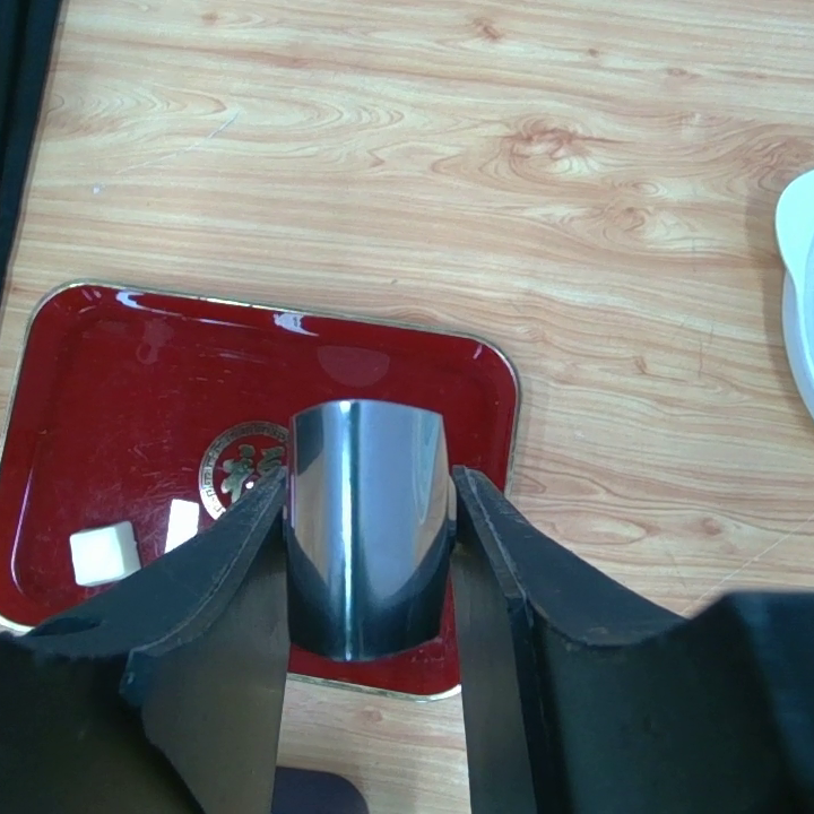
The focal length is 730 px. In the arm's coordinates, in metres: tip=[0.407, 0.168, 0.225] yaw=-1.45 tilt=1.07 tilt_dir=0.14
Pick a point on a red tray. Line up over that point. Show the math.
Red tray: pixel (167, 382)
Spot straight below the gripper: (368, 488)
Offset right in the picture ≈ -0.109 m
Offset up in the picture ≈ 0.068 m
Picture right, in the arm's axes = (cos(yaw), sin(yaw)) = (cos(-1.45), sin(-1.45)) = (0.121, -0.993)
Picture up, in the arm's axes = (-sin(yaw), cos(yaw)) = (0.993, 0.121)
Move = offset right × picture right + offset up × picture up = -0.109 × (0.121, -0.993) + 0.068 × (0.993, 0.121) = (0.054, 0.116) m
Goal = tip + move = (0.407, 0.168) + (0.054, 0.116) = (0.461, 0.284) m
Distance to move = √(0.054² + 0.116²) = 0.128 m
Lined up already (within 0.02 m)? 0.128 ≥ 0.02, so no
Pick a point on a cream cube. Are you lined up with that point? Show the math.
Cream cube: pixel (102, 546)
Spot straight below the gripper: (368, 488)
Offset right in the picture ≈ -0.132 m
Offset up in the picture ≈ -0.012 m
Picture right, in the arm's axes = (cos(yaw), sin(yaw)) = (cos(-1.45), sin(-1.45)) = (0.121, -0.993)
Picture up, in the arm's axes = (-sin(yaw), cos(yaw)) = (0.993, 0.121)
Move = offset right × picture right + offset up × picture up = -0.132 × (0.121, -0.993) + (-0.012) × (0.993, 0.121) = (-0.028, 0.130) m
Goal = tip + move = (0.407, 0.168) + (-0.028, 0.130) = (0.379, 0.298) m
Distance to move = √((-0.028)² + 0.130²) = 0.133 m
Lined up (within 0.02 m)? 0.133 ≥ 0.02, so no
